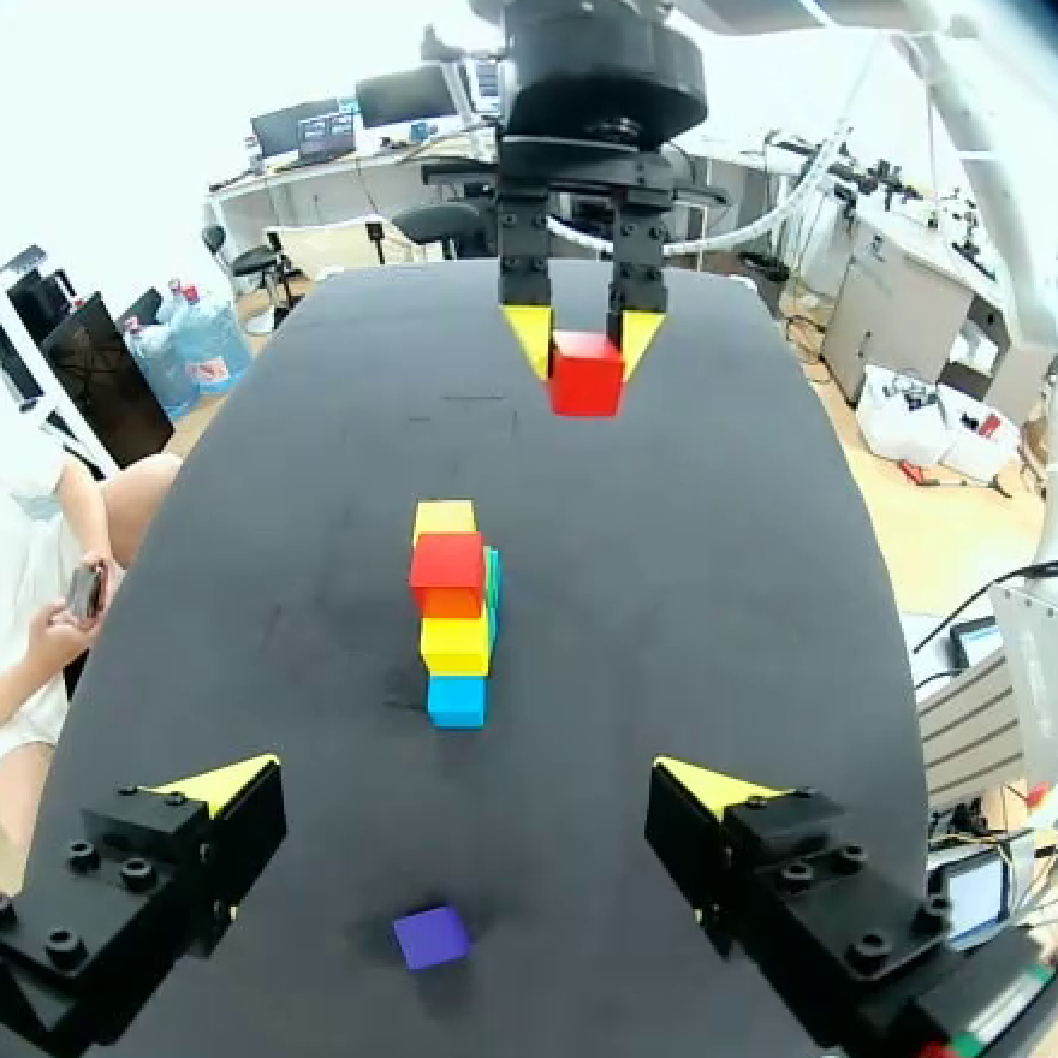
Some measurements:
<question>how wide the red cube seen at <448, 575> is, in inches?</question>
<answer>1.3 in, roughly.</answer>
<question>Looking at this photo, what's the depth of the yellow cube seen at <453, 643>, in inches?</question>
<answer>About 9.4 in.</answer>
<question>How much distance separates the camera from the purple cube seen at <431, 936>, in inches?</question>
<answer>Close to 8.4 in.</answer>
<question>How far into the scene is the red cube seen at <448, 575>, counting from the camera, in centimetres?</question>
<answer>Its depth is about 22.4 cm.</answer>
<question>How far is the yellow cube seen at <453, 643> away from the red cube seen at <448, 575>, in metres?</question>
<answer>I get 0.034 m.</answer>
